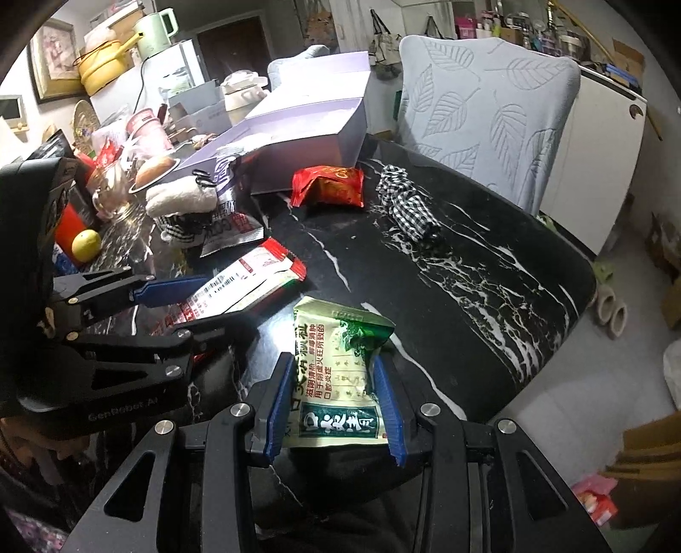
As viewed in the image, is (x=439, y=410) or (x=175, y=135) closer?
(x=439, y=410)

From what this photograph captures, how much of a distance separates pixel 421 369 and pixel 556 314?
0.334ft

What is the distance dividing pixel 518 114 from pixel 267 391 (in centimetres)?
54.4

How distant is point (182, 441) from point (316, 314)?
0.274ft

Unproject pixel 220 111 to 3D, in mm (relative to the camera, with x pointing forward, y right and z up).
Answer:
(597, -345, 537)

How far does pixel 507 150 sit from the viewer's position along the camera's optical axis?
0.352 meters

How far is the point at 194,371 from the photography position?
0.145 meters

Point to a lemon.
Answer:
(85, 243)

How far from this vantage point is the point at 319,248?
19.8 centimetres

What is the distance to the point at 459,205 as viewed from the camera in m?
0.206

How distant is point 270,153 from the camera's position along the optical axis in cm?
23.5

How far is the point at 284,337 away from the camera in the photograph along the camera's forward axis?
0.497ft

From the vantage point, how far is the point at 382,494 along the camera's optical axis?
3.55 inches

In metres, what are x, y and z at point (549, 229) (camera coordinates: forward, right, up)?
(0.171, 0.190, 0.054)

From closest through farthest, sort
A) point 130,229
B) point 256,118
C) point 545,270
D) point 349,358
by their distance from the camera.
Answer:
point 349,358 → point 545,270 → point 130,229 → point 256,118

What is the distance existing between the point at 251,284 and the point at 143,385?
104 mm

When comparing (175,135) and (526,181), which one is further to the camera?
(175,135)

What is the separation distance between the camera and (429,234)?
16.6cm
